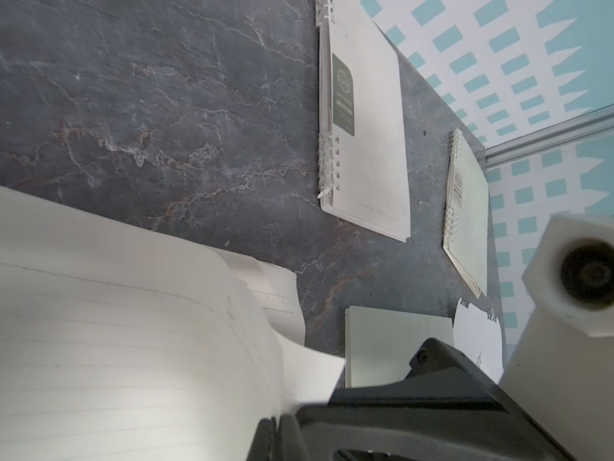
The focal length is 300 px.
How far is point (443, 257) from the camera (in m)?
0.408
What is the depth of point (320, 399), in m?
0.114
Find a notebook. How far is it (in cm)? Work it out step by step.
Pixel: (465, 226)
Opposite edges: (464, 280), (467, 143)
Size in the image = sqrt((467 - 464)^2 + (280 - 143)^2) = 137 px
Actual size: about 22.4 cm
Depth = focal length * actual size / size in the image = 300 * 22.4 / 137 = 49.1 cm
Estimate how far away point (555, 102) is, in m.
0.525
